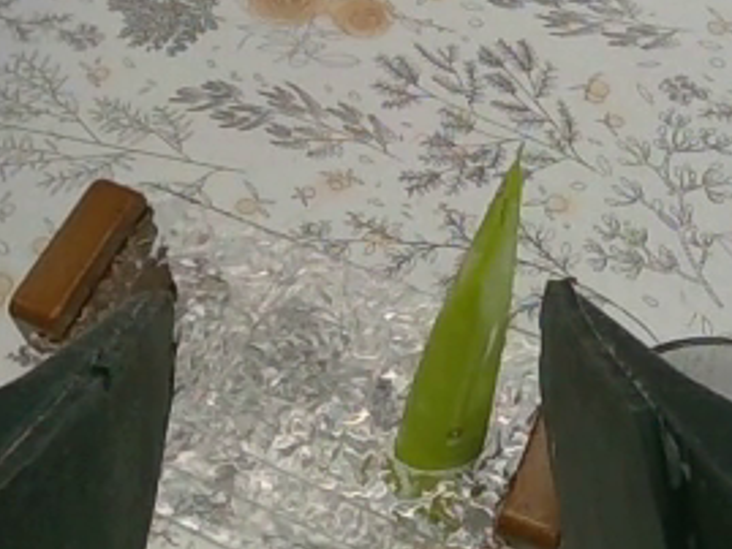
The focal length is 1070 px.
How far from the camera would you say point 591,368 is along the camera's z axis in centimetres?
11.8

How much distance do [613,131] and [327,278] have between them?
0.149 m

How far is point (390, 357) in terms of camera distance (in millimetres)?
429

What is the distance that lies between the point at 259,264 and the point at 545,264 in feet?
0.393

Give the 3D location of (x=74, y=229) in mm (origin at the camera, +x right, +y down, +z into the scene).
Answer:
(-99, -16, 363)

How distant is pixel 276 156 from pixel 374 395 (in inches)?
4.88

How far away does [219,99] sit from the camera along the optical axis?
497mm

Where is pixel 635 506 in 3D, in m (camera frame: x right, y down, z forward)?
(0.025, 0.021, 0.100)

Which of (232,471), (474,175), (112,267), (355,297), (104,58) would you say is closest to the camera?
(112,267)

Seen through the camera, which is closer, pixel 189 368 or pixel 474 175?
pixel 189 368

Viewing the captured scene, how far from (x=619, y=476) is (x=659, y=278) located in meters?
0.354

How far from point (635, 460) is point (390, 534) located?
0.305 metres

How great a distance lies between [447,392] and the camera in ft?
1.021

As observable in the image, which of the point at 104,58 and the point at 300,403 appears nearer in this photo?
the point at 300,403

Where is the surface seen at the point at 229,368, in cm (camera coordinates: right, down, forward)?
(-5.4, 3.6, 42.8)

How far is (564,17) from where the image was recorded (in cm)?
51.9

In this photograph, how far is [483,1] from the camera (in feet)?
1.727

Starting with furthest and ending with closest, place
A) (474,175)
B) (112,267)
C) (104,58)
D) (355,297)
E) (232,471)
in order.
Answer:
(104,58), (474,175), (355,297), (232,471), (112,267)

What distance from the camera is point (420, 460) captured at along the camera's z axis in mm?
336

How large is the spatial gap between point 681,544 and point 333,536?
12.56 inches

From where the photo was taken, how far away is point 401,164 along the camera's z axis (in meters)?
0.477

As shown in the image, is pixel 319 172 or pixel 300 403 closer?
pixel 300 403

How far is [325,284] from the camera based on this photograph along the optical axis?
0.447 m
